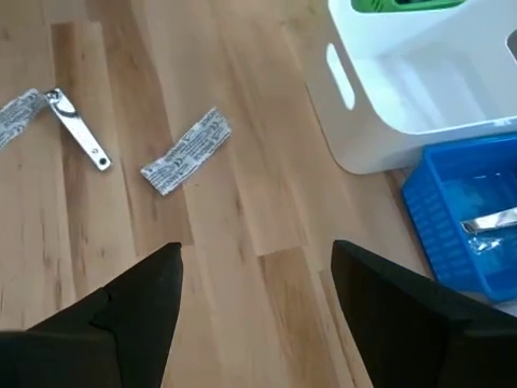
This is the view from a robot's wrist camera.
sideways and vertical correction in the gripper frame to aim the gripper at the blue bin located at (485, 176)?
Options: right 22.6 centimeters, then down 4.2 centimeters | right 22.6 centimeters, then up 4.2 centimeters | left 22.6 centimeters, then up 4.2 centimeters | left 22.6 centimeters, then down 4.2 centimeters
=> right 22.6 centimeters, then down 4.2 centimeters
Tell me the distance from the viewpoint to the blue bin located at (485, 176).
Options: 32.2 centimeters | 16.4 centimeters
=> 32.2 centimeters
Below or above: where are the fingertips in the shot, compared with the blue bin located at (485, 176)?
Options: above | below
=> below
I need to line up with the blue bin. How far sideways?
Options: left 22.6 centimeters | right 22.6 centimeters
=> right 22.6 centimeters
